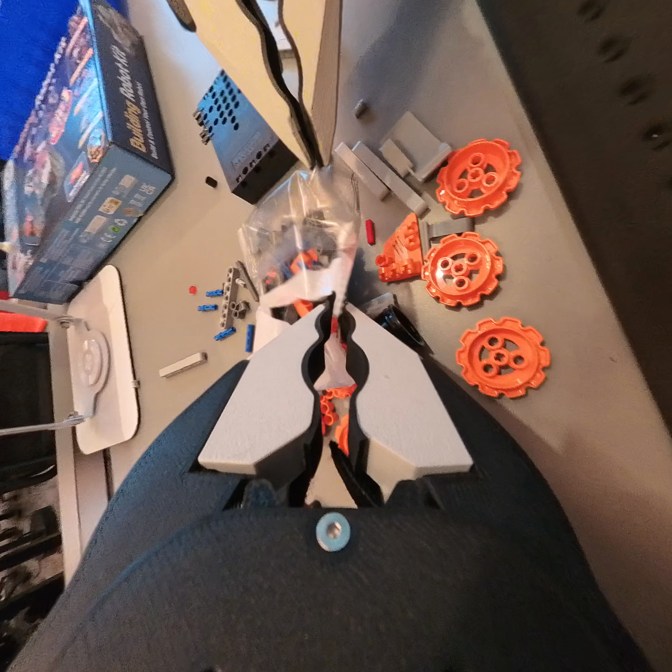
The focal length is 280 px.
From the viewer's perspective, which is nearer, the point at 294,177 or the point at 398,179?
the point at 294,177

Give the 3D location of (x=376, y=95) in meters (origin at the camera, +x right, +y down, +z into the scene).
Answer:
(0.027, -0.164, 0.192)

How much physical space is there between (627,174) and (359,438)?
0.152 meters

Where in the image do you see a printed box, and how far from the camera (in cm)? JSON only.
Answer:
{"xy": [83, 163], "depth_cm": 28.2}

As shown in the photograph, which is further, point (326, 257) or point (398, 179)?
point (398, 179)

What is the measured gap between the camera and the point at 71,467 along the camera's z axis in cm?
41.5

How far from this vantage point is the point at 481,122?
0.521 feet

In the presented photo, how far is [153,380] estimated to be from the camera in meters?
0.316

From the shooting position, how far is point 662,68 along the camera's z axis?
0.109 m

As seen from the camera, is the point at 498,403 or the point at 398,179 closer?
the point at 498,403

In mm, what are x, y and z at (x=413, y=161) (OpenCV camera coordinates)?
(48, -109, 175)

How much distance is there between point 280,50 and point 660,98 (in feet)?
0.814

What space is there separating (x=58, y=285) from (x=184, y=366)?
0.295 metres

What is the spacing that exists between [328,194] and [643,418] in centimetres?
17.5

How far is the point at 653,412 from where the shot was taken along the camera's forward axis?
0.122 metres

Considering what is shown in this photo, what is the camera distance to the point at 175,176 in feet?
1.013

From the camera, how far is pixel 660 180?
10.9cm

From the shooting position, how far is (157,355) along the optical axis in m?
0.313
